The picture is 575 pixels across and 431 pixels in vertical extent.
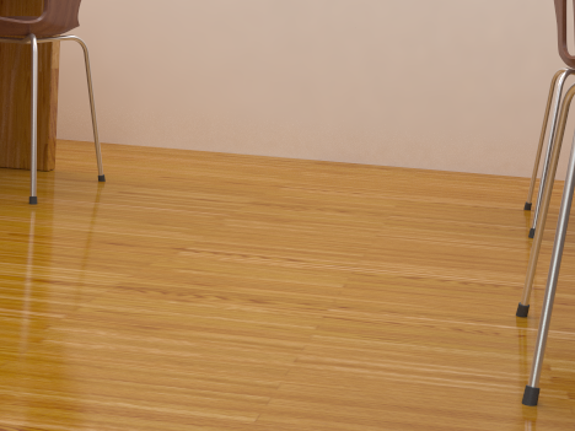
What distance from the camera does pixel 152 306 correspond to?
1568mm

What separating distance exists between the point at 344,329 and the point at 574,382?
33 centimetres

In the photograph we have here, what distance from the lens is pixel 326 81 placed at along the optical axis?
3.47 m

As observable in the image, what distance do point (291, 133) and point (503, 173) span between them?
0.69 metres

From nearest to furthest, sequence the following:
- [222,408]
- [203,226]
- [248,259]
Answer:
[222,408]
[248,259]
[203,226]

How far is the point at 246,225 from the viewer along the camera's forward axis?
2256mm

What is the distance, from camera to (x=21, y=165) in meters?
2.88

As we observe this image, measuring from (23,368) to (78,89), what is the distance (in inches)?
97.2

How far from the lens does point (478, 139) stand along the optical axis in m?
3.40

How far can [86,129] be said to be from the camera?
364 cm

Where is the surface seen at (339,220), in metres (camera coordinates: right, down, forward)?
(0.11, 0.01, 2.38)

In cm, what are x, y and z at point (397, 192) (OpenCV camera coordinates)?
(29, -6, 288)

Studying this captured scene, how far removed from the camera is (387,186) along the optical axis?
299 cm

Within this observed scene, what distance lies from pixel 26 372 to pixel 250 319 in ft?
1.19

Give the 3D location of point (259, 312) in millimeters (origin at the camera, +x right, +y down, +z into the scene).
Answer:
(-38, 137, 1566)

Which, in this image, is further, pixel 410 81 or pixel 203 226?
pixel 410 81

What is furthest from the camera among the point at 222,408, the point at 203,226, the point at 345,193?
the point at 345,193

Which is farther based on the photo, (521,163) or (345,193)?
(521,163)

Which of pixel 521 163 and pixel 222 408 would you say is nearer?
pixel 222 408

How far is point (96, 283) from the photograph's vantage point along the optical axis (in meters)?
1.69

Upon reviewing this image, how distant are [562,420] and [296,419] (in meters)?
0.29

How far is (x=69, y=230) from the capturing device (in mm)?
2097

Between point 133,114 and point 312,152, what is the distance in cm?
61
